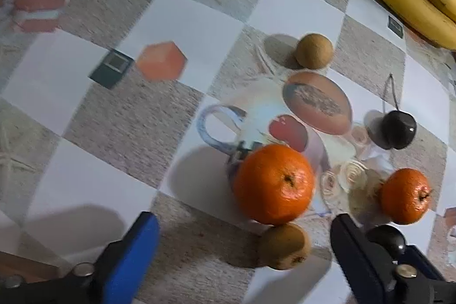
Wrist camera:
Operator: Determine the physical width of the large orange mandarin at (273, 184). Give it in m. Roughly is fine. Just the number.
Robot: 0.04
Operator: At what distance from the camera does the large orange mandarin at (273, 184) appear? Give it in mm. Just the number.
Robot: 119
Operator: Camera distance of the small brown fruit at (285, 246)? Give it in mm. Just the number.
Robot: 123
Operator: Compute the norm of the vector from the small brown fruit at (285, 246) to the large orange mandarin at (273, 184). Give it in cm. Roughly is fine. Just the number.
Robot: 3
